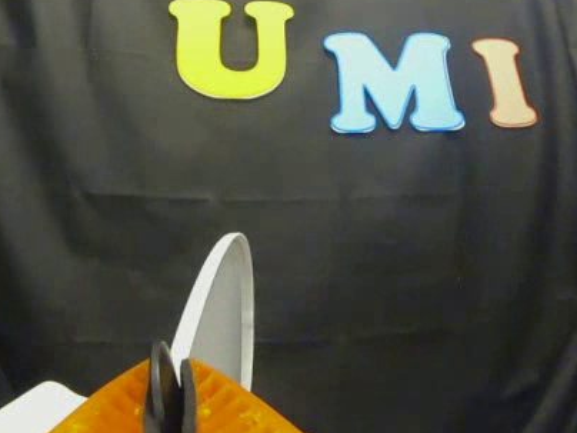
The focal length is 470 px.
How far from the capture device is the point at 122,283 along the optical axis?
96.4 centimetres

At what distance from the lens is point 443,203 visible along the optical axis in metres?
1.138

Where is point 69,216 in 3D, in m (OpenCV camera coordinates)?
(-0.474, 0.007, 0.941)

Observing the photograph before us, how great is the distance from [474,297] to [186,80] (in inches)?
37.78

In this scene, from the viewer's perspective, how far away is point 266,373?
1.039 meters

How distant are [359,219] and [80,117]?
0.691 m

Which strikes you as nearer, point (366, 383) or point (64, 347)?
point (64, 347)

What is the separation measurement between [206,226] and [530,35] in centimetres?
117.6

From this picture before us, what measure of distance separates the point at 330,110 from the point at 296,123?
0.095 metres

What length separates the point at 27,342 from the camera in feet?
2.951

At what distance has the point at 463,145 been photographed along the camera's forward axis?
1160mm

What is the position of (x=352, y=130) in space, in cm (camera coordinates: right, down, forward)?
(15.6, -22.9, 109.7)

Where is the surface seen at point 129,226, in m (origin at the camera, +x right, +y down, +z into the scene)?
(-0.342, 0.029, 0.972)

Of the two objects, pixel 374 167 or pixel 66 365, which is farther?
pixel 374 167

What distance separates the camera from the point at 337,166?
108.6 centimetres

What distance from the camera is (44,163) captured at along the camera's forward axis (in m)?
0.919

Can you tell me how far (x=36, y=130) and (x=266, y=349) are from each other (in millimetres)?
771

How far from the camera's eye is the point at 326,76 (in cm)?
109.4

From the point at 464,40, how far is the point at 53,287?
50.49 inches

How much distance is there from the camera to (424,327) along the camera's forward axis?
1123mm
